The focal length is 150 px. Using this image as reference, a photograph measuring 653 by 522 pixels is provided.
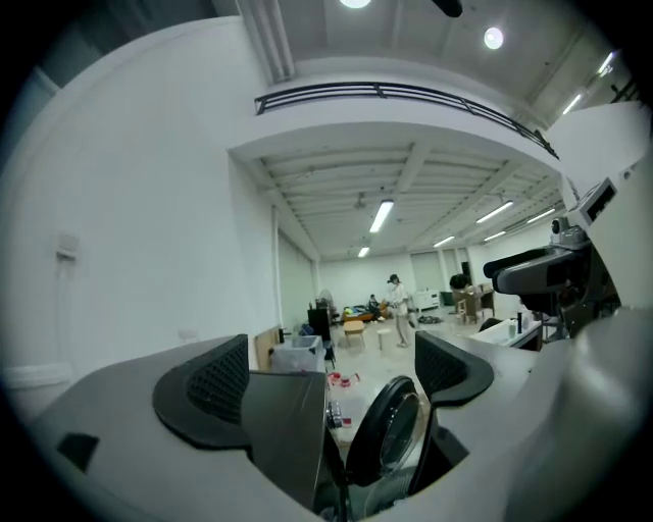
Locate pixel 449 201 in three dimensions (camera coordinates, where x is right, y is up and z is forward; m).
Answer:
(2.598, 1.292, 2.758)

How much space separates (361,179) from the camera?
84.78 inches

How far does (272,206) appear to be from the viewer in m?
2.236

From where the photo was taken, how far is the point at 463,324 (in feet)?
10.075

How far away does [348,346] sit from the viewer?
11.713 ft

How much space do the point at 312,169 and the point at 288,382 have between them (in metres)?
2.181

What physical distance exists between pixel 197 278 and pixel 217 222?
0.477 metres

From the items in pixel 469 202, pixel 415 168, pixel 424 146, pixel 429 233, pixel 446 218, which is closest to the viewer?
pixel 424 146

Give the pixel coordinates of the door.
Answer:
[393,428]

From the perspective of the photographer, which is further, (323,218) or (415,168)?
(323,218)

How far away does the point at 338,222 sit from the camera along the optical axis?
3557 mm

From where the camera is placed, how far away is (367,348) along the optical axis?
3.261m

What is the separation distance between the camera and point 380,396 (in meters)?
0.401

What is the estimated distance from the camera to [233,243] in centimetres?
122.2

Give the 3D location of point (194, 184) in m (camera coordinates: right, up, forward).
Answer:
(-0.912, 0.514, 0.773)

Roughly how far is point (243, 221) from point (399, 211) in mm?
3073

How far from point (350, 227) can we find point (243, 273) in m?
3.037

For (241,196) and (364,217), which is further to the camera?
(364,217)
